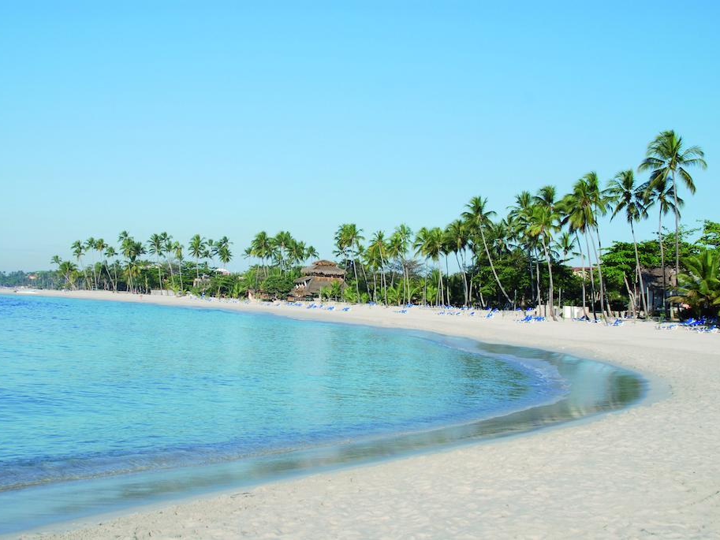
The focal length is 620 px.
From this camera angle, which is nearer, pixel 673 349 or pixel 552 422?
pixel 552 422

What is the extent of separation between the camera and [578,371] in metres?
18.7

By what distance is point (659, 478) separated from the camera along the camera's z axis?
6631mm

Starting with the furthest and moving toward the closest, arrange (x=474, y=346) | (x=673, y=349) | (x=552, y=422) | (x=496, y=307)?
(x=496, y=307) → (x=474, y=346) → (x=673, y=349) → (x=552, y=422)

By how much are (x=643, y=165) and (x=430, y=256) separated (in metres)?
30.7

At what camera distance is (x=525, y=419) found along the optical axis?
11.1 m

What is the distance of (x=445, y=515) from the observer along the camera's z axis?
5.54 metres

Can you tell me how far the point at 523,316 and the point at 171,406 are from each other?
3796cm

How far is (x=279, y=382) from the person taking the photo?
16691 mm

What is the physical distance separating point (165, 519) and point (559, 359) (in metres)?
19.2

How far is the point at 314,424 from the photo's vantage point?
11.1 metres

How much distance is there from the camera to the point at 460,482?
6.64 metres

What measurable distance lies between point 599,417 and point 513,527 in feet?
20.6

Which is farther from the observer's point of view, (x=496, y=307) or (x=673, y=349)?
(x=496, y=307)

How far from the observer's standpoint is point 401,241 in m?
74.3

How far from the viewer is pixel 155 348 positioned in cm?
2598

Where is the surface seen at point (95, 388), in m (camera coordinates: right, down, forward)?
(-6.46, 2.90, 15.14)

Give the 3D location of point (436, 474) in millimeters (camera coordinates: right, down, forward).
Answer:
(868, 2327, 7040)

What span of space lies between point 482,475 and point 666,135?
38022 mm

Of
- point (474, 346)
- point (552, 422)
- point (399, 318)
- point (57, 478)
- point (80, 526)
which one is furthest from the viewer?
point (399, 318)

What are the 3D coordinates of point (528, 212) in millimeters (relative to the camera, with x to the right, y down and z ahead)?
(14190, -4834, 52207)

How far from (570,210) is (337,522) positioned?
4350 cm
